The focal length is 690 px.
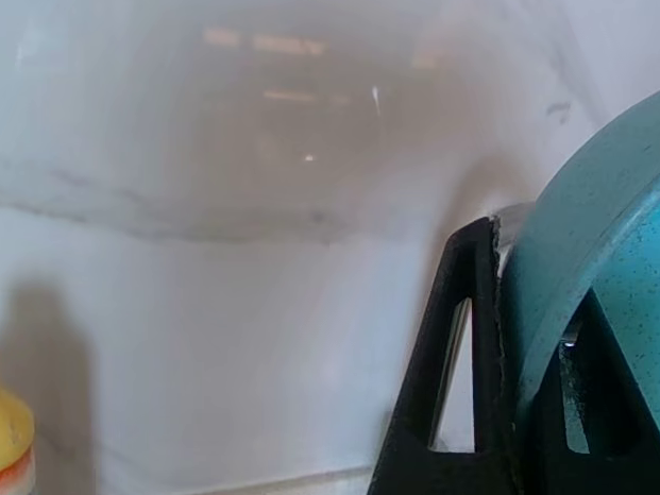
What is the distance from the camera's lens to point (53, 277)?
1.519ft

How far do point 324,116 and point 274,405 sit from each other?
236 mm

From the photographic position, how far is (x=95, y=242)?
0.461m

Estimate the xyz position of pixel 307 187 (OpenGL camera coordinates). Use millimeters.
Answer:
(-13, 42, -494)

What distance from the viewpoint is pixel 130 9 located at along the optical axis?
1.352 ft

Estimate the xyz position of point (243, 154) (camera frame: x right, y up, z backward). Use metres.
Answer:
(-0.054, 0.061, -0.469)

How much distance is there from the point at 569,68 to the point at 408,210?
168 mm

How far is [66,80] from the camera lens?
1.370 ft

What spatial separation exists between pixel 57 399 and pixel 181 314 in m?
0.100

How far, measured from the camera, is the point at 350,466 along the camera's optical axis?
62.0 cm

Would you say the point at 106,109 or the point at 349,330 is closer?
the point at 106,109

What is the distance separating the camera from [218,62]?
1.443 feet

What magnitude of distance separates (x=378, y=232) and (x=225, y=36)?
0.179 metres

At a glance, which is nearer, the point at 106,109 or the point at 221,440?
the point at 106,109

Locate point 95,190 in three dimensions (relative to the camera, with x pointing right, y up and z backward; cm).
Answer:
(-14.0, 3.4, -44.8)

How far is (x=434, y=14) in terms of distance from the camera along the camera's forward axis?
1.543 feet

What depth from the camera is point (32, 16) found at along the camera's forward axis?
399mm

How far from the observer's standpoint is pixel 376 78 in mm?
476

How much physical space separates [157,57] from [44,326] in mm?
188

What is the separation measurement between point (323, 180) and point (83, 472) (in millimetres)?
277
